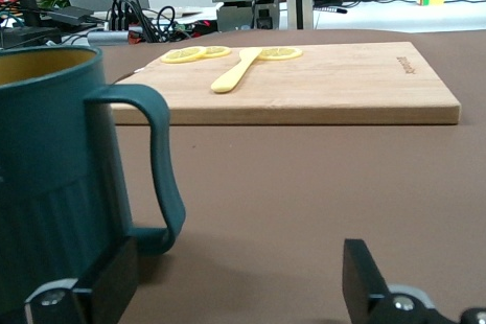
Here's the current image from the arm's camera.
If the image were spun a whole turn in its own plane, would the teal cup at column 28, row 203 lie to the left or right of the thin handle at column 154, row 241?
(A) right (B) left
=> B
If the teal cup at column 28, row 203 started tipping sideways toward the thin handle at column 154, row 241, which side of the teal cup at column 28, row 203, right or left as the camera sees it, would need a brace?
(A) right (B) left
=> A
